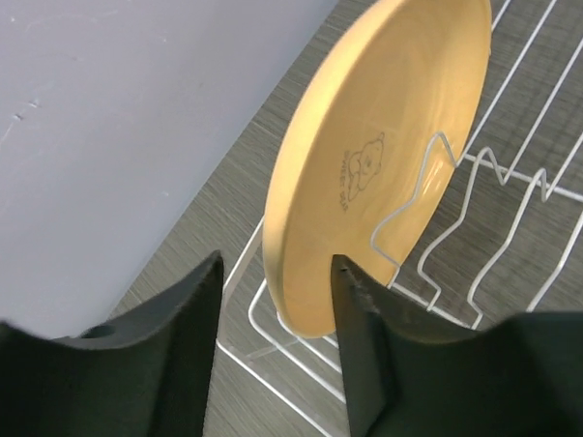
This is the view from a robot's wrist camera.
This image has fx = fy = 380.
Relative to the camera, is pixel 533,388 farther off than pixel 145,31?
no

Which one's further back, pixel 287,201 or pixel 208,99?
pixel 208,99

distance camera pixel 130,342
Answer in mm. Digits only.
63

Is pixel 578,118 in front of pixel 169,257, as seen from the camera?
yes

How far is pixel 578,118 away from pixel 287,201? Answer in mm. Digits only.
251

